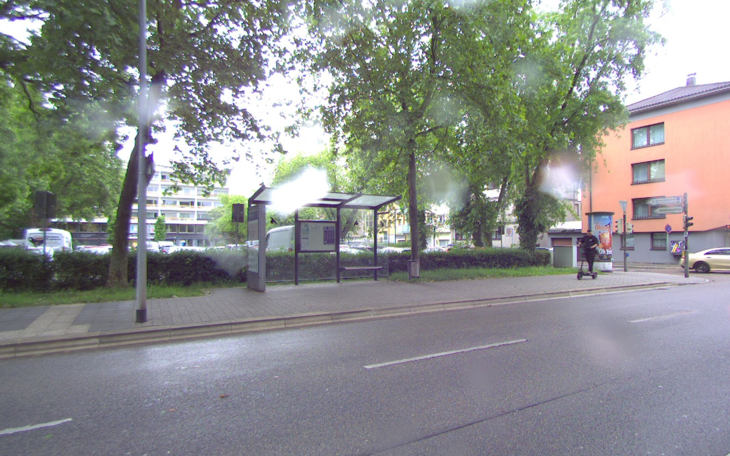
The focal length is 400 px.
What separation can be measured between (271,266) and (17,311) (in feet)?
24.3

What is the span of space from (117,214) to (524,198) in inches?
713

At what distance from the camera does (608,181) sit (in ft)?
110

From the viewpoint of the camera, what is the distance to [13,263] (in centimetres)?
1070

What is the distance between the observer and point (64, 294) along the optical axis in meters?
9.61

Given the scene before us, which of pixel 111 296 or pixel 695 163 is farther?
pixel 695 163

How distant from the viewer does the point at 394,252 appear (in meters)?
17.2

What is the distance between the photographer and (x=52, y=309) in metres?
7.78

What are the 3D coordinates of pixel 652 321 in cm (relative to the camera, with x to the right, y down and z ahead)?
(547, 171, 741)

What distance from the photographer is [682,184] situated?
29.1 metres

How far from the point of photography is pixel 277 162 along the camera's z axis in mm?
45644

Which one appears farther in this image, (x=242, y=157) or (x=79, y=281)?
(x=242, y=157)

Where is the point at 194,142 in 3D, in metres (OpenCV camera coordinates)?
(-6.12, -2.96, 14.39)

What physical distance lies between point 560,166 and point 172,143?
56.9ft

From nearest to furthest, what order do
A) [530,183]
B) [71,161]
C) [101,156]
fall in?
[530,183] < [71,161] < [101,156]

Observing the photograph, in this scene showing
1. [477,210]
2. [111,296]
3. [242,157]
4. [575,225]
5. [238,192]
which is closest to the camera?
[111,296]

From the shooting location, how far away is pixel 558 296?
36.5 feet

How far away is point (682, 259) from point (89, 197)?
2445 inches

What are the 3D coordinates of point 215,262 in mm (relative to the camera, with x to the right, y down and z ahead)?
(-5005, 1115, 13331)

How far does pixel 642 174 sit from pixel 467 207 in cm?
1706

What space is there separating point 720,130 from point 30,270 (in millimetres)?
38516

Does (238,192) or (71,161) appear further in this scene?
(238,192)

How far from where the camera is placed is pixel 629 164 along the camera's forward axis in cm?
3246
